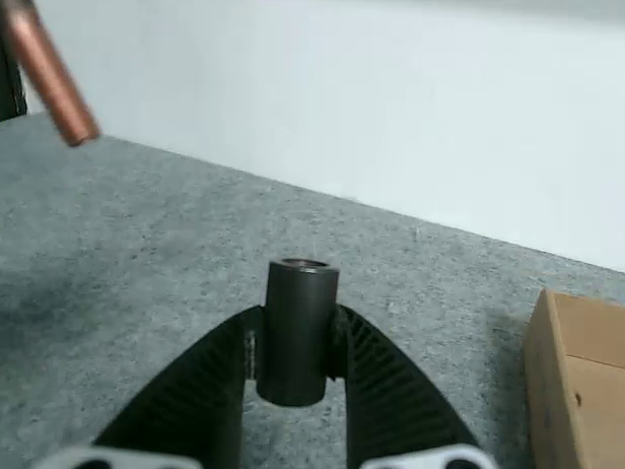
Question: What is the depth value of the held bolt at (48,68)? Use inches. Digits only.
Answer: 4

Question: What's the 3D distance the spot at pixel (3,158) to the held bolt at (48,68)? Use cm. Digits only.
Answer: 54

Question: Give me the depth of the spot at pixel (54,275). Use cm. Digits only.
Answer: 35

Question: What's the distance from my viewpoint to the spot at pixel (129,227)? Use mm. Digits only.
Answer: 424

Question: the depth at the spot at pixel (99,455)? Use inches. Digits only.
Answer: 3

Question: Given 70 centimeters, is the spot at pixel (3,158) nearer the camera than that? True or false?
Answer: true

